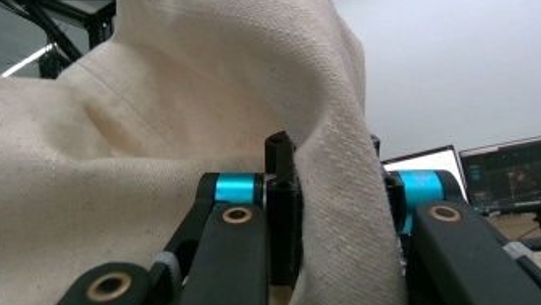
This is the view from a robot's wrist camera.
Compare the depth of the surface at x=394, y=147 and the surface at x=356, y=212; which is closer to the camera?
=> surface at x=356, y=212
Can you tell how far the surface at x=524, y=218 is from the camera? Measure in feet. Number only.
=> 6.9
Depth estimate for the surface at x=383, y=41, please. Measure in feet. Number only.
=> 9.2
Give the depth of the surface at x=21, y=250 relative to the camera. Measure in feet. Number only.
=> 0.3
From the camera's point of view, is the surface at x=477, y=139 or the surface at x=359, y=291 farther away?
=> surface at x=477, y=139
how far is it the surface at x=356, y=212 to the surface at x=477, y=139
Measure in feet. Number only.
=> 9.1
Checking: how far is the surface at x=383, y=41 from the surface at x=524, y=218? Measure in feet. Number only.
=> 5.3
